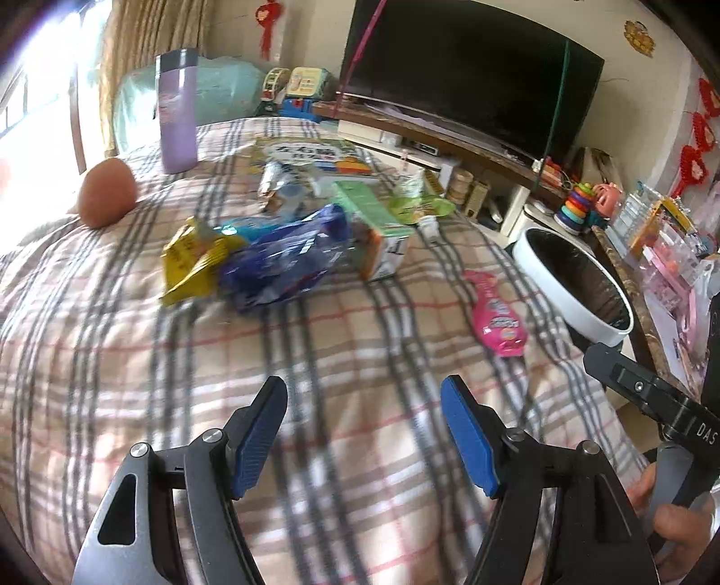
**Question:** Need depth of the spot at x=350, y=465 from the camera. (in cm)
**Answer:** It's 12.8 centimetres away.

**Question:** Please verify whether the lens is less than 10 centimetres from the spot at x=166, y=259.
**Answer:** No.

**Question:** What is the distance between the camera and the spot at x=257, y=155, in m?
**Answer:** The depth is 0.297 metres.

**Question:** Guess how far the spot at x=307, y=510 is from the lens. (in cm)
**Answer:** The spot at x=307, y=510 sits about 10.7 centimetres away.

